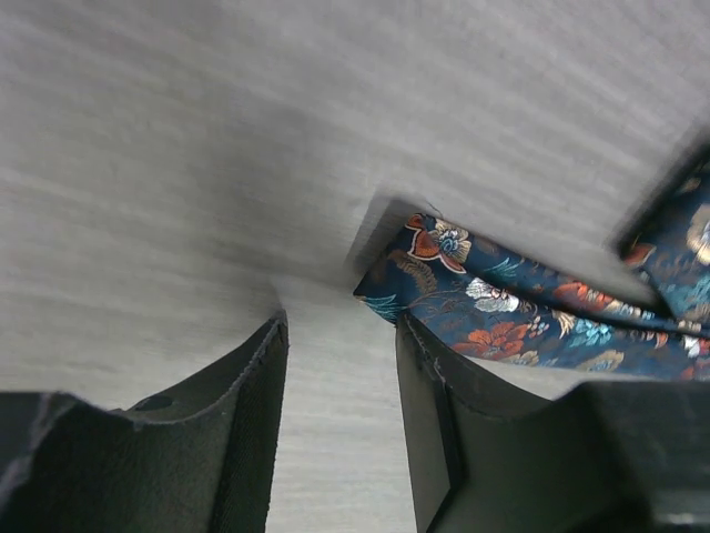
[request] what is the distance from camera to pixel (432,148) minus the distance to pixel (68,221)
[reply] Approx. 0.030 meters.
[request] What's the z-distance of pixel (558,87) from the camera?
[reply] Approx. 0.155 meters.
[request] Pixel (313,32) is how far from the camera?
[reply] Approx. 0.121 meters.
